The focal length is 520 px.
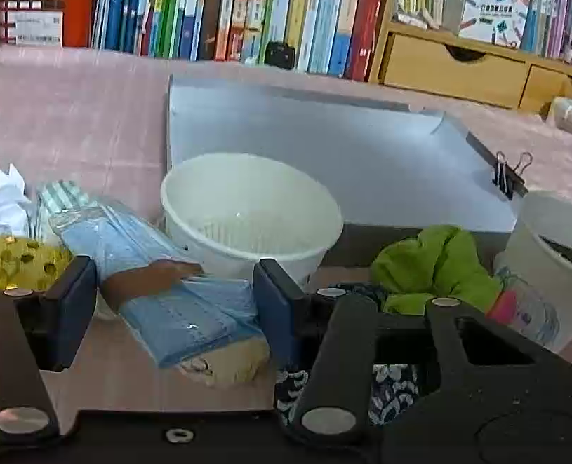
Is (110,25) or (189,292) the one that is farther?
(110,25)

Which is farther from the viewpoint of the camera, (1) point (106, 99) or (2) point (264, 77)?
(2) point (264, 77)

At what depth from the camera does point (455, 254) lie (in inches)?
10.81

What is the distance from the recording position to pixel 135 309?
0.136 m

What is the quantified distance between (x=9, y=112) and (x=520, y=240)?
41.4 cm

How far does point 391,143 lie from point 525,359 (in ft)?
1.486

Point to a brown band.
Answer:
(143, 282)

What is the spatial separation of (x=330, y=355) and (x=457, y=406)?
2.3cm

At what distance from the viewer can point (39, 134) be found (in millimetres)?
389

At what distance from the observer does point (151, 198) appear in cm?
35.6

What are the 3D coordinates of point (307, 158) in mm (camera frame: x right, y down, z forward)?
(19, -62, 444)

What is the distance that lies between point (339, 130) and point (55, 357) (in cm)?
44.4

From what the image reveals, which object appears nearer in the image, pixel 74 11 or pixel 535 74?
pixel 74 11

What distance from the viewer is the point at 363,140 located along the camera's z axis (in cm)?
50.7

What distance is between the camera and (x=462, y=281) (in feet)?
0.863

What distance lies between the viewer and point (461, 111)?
670mm

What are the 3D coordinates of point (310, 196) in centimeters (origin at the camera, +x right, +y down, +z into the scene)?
(1.1, -1.6, 23.7)

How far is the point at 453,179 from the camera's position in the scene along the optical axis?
1.570ft

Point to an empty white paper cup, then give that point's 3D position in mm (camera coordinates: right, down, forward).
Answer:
(249, 216), at (-17, -7, 243)
